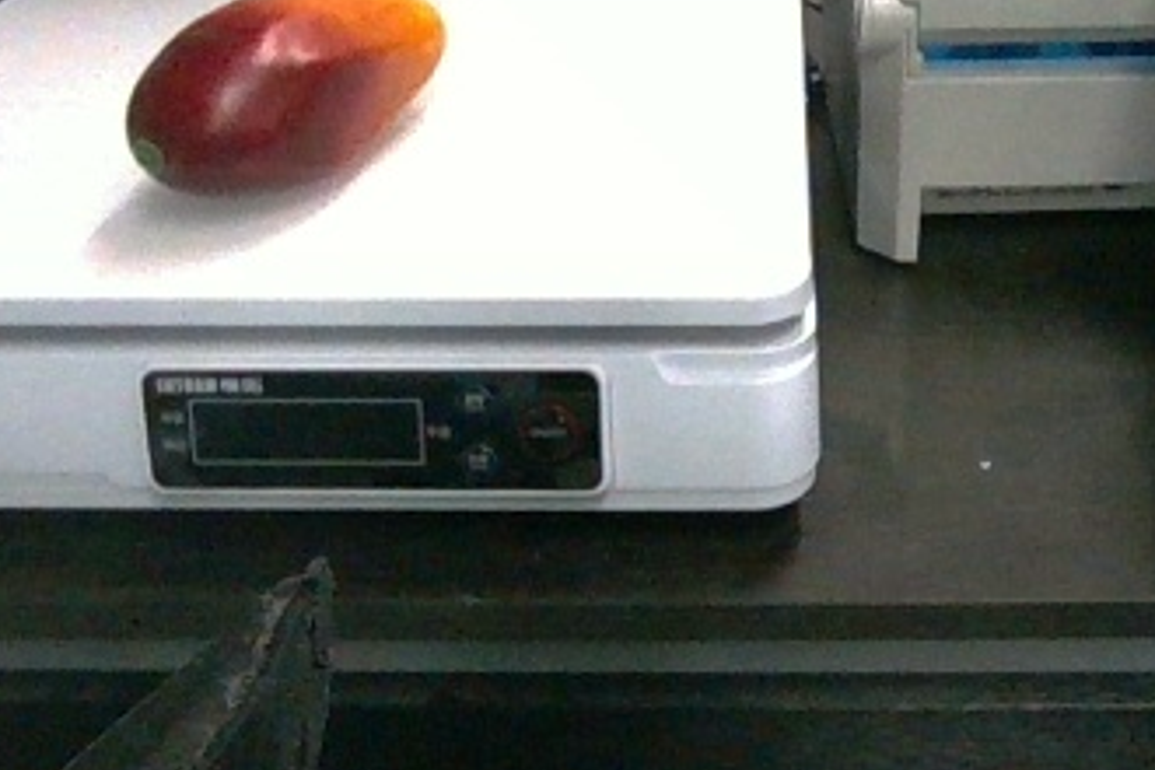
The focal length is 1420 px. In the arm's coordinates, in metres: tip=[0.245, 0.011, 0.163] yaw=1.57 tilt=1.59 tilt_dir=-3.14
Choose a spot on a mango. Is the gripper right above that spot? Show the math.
Mango: at (285, 82)
Going straight down, the gripper lands: below the picture
Offset right in the picture ≈ -0.155 m
Offset up in the picture ≈ 0.317 m
Picture right, in the arm's axes = (cos(yaw), sin(yaw)) = (cos(1.57), sin(1.57)) = (0.001, 1.000)
Picture up, in the arm's axes = (-sin(yaw), cos(yaw)) = (-1.000, 0.001)
Move = offset right · picture right + offset up · picture up = -0.155 · (0.001, 1.000) + 0.317 · (-1.000, 0.001) = (-0.317, -0.155) m
Goal = tip + move = (0.245, 0.011) + (-0.317, -0.155) = (-0.072, -0.144) m
Length of the move = √((-0.317)² + (-0.155)²) = 0.353 m
Lined up (within 0.02 m)? 0.353 ≥ 0.02, so no
